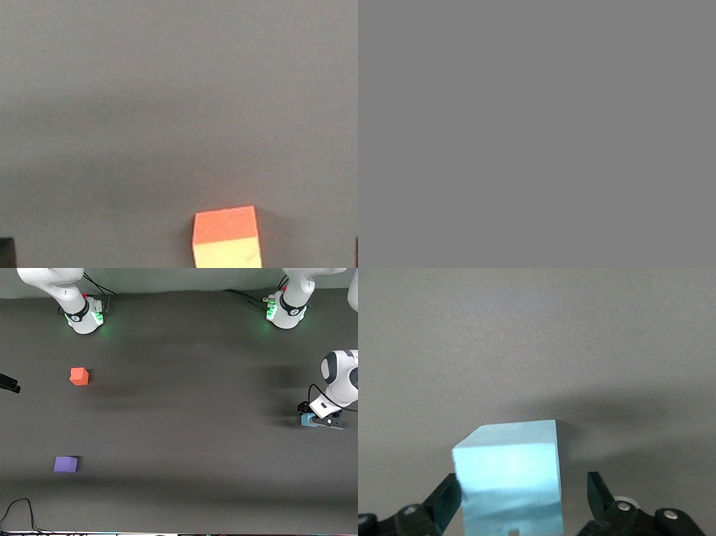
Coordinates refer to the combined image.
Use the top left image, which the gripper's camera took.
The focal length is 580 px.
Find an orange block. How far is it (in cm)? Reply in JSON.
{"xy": [230, 253], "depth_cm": 54.4}
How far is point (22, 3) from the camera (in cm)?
54.8
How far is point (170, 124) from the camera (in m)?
0.573
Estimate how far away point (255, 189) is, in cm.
58.7
